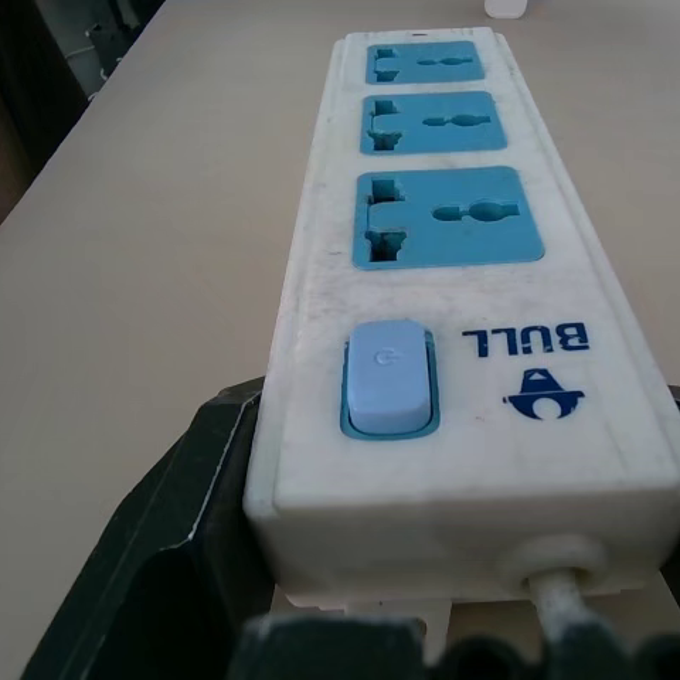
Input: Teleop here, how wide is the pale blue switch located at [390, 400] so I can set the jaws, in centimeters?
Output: 1.0 cm
